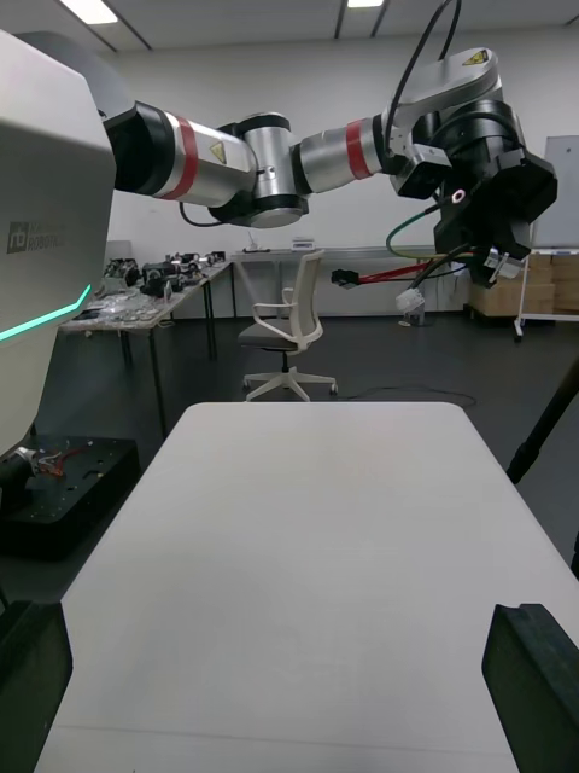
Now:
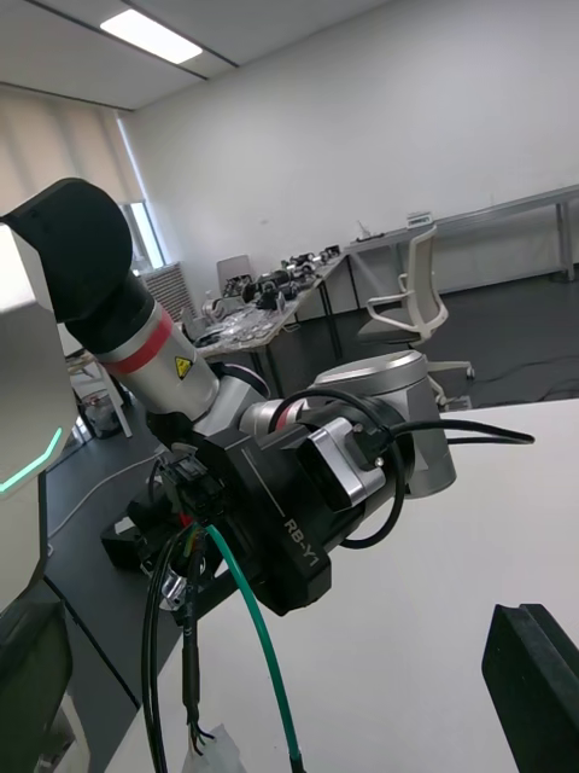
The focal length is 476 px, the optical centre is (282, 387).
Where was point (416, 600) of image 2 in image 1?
[315, 542]
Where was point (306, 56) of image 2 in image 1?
[222, 63]
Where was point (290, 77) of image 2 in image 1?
[203, 78]
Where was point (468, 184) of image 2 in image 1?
[350, 222]
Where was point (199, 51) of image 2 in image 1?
[115, 20]
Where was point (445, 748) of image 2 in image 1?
[345, 646]
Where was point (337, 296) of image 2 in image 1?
[217, 301]
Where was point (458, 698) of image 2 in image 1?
[355, 611]
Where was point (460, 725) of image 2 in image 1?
[356, 629]
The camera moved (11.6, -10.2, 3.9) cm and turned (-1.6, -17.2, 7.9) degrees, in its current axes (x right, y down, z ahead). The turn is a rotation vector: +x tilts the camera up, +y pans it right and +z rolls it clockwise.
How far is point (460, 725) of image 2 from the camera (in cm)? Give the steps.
Match in image 1: (356, 629)
Lens distortion: small
Corrected for the turn = (356, 629) rotated by (1.6, 17.2, -7.9) degrees = (549, 614)
Shift in y = 614 - 725 = -111 px
Pixels from centre = 614 - 387 = 227 px
Depth = (focal length * move down - pixels from centre * move ahead) / shift = (476 * (-10.2) - 227 * 3.9) / (-111) = (-4855.2 - 885.3) / (-111) = -5740.5 / (-111) = 51.7 cm
